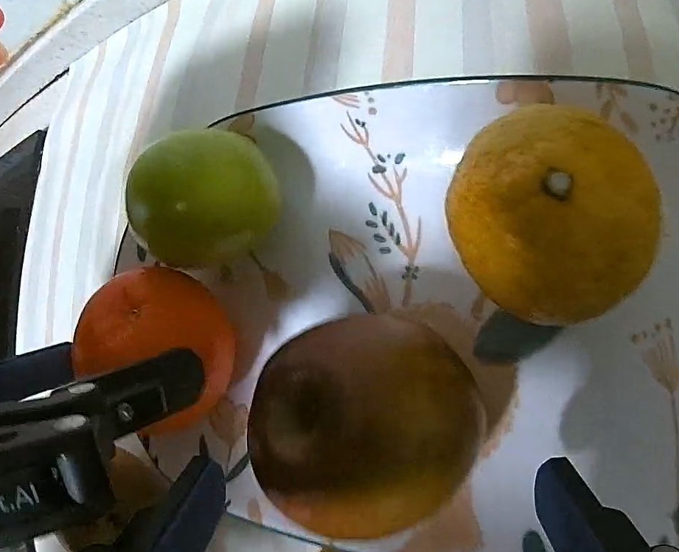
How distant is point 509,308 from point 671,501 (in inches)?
3.30

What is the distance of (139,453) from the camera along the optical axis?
214 millimetres

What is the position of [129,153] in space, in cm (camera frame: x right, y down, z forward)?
(-12.9, -7.8, 25.3)

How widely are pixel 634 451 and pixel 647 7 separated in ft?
0.583

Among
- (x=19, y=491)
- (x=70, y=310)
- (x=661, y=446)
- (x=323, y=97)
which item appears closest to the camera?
(x=19, y=491)

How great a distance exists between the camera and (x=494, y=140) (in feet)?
0.338

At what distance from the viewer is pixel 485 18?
0.166 metres

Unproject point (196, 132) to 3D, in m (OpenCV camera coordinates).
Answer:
(-0.052, -0.053, 0.155)

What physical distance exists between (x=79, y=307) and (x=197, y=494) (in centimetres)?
21.5

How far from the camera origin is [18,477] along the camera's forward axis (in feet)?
0.222

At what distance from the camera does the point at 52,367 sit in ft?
0.570

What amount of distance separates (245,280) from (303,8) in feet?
0.478

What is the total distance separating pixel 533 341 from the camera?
0.444ft

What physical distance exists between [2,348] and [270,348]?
29.0 cm

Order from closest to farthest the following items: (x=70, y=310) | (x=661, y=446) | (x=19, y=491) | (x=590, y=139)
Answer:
(x=19, y=491) → (x=590, y=139) → (x=661, y=446) → (x=70, y=310)

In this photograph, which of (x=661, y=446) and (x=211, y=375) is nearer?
(x=661, y=446)

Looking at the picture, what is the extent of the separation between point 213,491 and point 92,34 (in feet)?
1.170

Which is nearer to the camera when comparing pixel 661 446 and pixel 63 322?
pixel 661 446

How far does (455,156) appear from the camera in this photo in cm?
15.2

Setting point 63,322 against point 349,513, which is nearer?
point 349,513

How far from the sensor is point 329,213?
0.175 metres

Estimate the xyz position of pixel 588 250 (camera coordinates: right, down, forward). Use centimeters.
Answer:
(5.3, -0.7, 8.8)

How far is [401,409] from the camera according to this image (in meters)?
0.096
